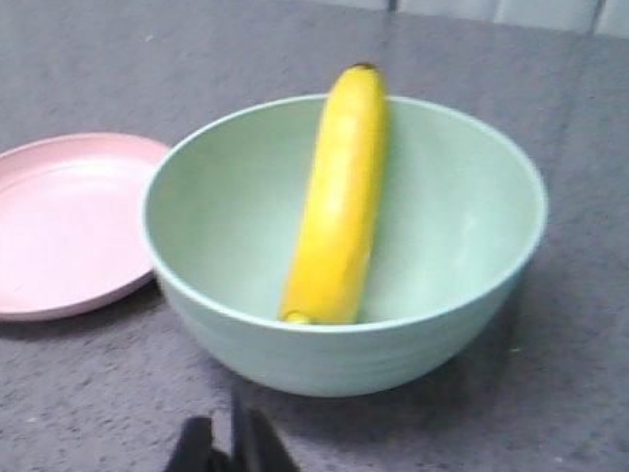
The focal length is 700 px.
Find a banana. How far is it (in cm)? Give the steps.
Location: (340, 196)
Edge pixels: (308, 188), (378, 203)
Size in pixels = √((378 − 308)² + (203 − 188)²) = 72 px
Real size ≈ 3.9 cm
Distance = focal length × real size ÷ size in pixels = 700 × 3.9 ÷ 72 = 37.9 cm
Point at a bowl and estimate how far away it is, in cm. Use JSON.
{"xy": [461, 234], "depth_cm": 39.6}
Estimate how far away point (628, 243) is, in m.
0.446
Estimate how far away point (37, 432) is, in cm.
37.6
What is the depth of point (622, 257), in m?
0.437
